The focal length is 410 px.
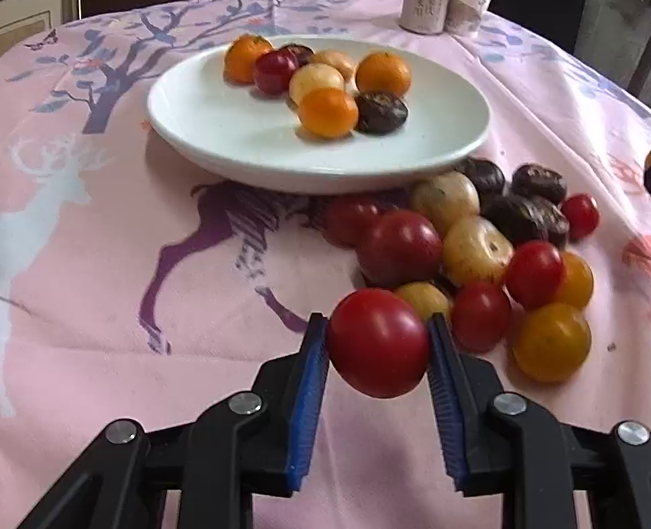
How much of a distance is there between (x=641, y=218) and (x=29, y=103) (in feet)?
1.906

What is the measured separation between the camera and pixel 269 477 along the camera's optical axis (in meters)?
0.067

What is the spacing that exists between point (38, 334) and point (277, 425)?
0.165 metres

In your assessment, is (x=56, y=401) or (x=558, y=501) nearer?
(x=558, y=501)

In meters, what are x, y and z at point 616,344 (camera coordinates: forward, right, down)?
(0.178, 0.153, 0.048)

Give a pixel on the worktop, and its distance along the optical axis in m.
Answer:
(47, 267), 0.198 m

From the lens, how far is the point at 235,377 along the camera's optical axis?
17.2cm

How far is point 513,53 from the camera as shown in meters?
0.471

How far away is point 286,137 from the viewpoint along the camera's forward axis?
275 mm

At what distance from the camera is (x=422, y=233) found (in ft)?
0.618

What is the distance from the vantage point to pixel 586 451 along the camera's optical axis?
2.45 inches

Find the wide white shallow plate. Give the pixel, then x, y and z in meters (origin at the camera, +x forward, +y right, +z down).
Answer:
[221,133], at (0.276, -0.075, -0.091)

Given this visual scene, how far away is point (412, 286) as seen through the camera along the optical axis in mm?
180

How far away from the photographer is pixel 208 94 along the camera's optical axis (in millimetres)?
314

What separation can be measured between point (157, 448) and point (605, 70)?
1.857 m

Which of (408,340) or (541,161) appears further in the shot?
(541,161)

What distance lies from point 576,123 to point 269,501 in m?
0.403

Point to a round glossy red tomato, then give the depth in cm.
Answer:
[379, 344], 10.4 cm

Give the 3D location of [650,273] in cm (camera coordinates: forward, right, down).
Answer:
(20.3, 20.5, 1.1)

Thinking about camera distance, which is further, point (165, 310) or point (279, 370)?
point (165, 310)
